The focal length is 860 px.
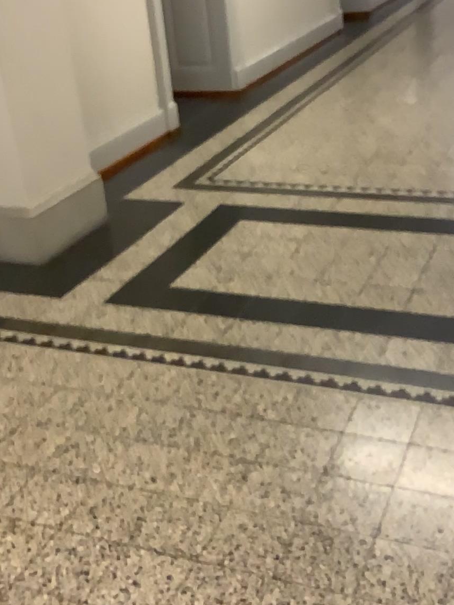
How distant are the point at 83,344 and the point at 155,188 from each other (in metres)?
1.74

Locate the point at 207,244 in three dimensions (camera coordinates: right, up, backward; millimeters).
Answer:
(-94, 274, -4046)

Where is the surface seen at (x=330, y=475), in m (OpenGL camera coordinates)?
(0.29, -0.48, -2.44)

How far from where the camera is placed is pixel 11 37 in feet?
12.3

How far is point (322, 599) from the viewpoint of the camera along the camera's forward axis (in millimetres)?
2034

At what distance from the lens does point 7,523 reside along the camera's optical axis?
2379mm

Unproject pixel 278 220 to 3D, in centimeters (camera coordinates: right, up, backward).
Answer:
(26, 41, -424)

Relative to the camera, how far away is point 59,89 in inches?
158

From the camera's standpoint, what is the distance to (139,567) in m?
2.19

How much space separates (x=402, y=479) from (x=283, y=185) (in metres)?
2.59

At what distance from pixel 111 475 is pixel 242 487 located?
1.27 feet

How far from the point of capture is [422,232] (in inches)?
156

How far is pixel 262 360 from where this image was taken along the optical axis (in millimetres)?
3044

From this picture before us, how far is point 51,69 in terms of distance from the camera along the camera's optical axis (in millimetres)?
3945

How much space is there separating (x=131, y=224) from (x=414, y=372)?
6.45 feet

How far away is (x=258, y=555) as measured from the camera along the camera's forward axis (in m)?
2.18
